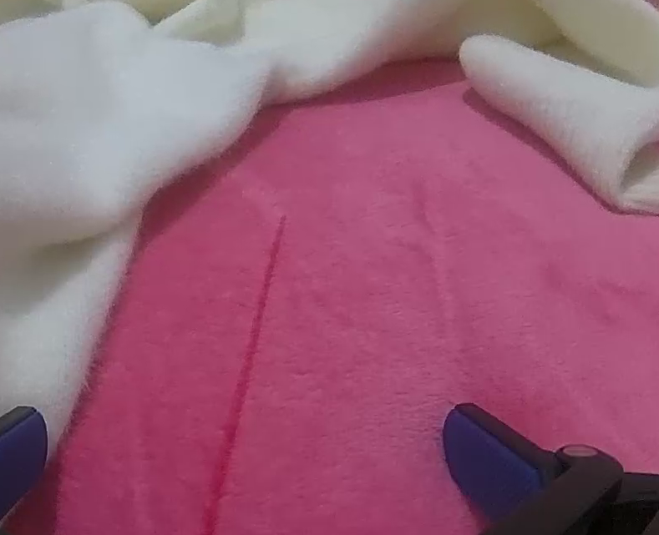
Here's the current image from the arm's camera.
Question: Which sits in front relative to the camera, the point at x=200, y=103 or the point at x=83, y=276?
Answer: point at x=83, y=276

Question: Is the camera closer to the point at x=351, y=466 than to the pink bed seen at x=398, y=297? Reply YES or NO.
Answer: YES

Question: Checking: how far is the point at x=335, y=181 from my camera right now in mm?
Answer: 233

